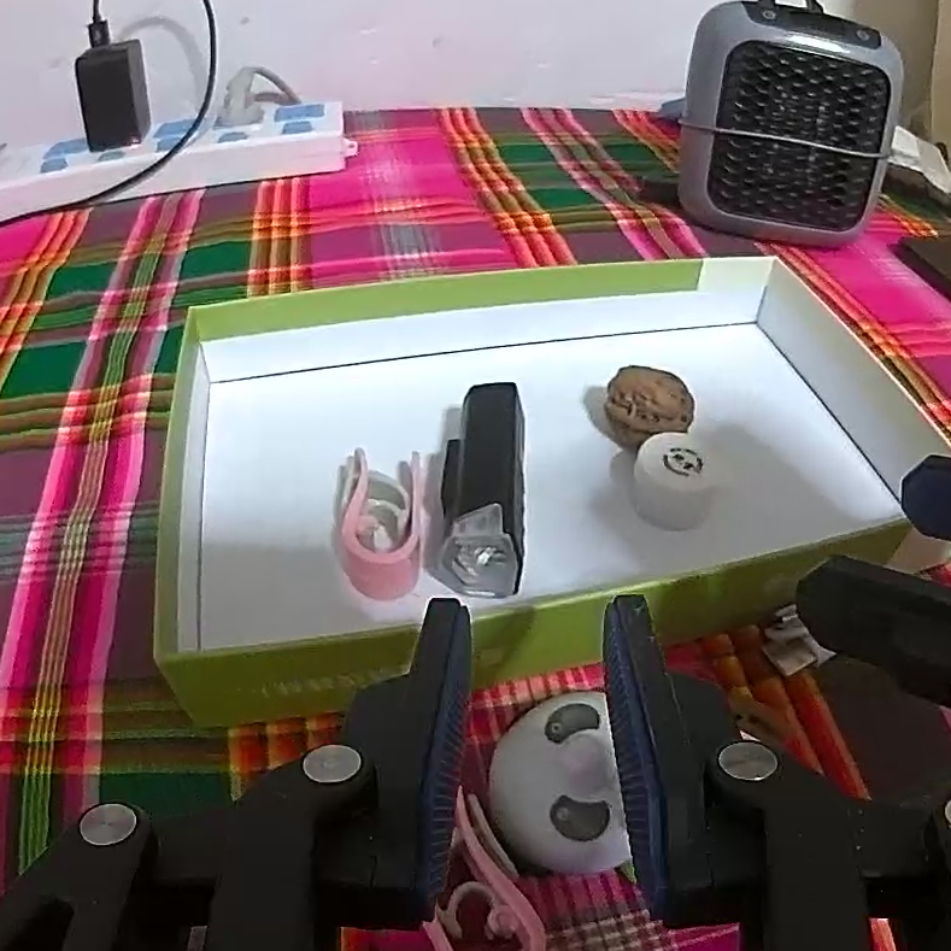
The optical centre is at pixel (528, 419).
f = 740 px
Relative to the camera, where is the pink clip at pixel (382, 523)? Axes are x forward, y right, z down; units are inches. -> (8.2, -1.7, 1.0)
Tell me the x, y and z of the walnut as seen from the camera, in inches, with x forward, y right, z down. -> (9.6, 1.5, -0.4)
